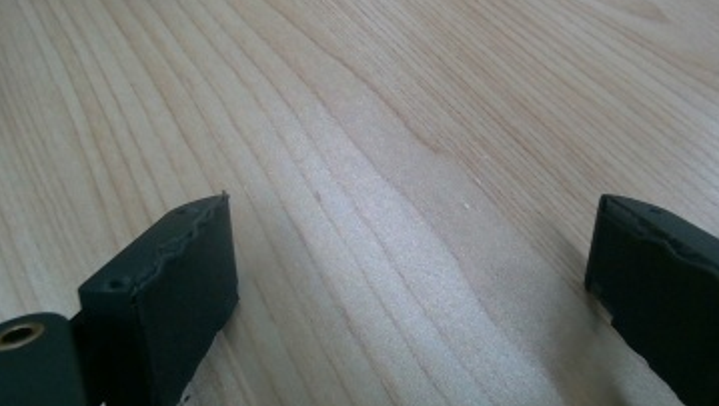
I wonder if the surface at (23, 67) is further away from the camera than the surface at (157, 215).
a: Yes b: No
a
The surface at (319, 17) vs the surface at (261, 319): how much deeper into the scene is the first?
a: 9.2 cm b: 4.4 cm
b
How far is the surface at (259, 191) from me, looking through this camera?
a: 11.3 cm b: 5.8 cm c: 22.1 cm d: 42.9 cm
a
